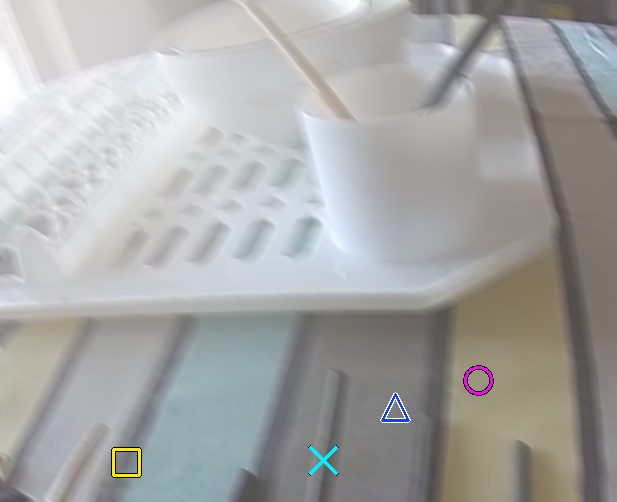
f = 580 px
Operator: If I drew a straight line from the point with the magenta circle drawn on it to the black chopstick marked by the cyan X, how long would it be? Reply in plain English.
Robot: Around 0.061 metres, point to point.
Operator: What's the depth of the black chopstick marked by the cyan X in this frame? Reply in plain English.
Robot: Looks like 0.168 metres.
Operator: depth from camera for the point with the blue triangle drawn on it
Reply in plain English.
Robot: 0.184 metres from the camera.
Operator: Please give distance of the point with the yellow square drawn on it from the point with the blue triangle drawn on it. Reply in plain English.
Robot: It comes to 0.095 metres.
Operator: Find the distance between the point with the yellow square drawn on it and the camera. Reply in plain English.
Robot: Roughly 0.183 metres.
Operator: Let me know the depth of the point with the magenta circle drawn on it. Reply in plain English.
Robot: 0.187 metres.
